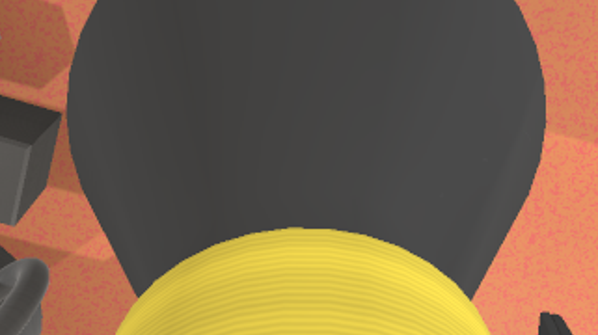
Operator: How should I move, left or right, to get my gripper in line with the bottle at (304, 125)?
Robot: left
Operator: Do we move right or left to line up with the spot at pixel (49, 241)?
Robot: left
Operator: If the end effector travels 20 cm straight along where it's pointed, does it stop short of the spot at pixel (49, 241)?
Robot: no
